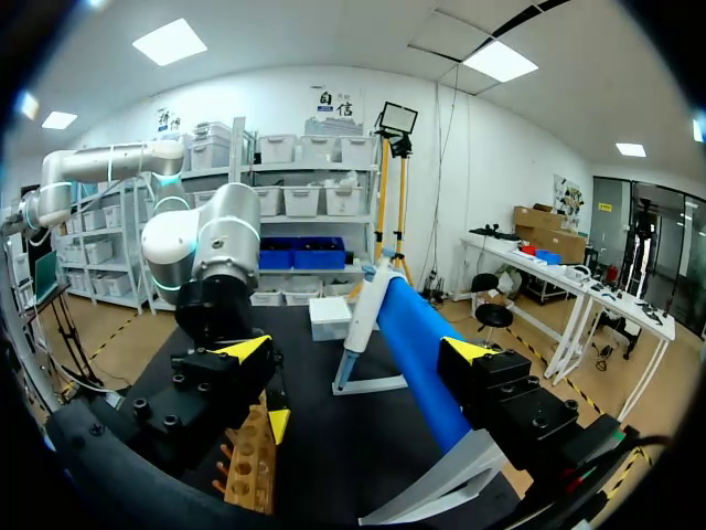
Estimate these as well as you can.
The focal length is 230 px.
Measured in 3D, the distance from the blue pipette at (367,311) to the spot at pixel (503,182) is 3.21 metres.
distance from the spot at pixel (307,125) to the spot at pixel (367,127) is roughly 0.63 metres
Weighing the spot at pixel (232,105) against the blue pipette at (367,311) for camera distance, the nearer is the blue pipette at (367,311).
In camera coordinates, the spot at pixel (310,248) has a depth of 2.10 metres.
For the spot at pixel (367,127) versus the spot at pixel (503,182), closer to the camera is the spot at pixel (367,127).
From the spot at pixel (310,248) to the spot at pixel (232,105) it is 1.82 metres.
